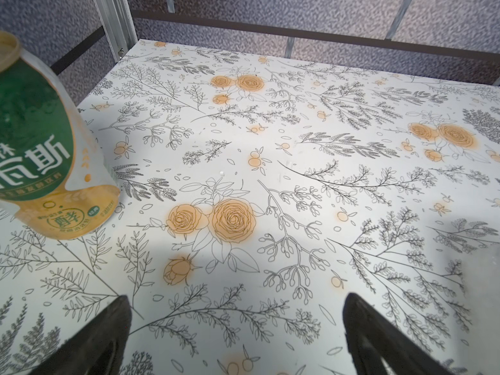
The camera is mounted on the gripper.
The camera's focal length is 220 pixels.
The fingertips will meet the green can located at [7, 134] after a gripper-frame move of 0.101m left, 0.062m up and 0.032m forward.
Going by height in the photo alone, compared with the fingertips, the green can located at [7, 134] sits higher.
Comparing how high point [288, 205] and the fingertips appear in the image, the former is higher.
